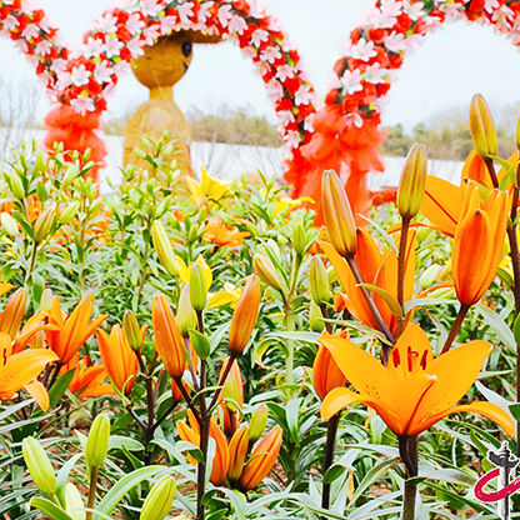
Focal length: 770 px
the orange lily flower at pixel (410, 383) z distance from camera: 63.1 cm.
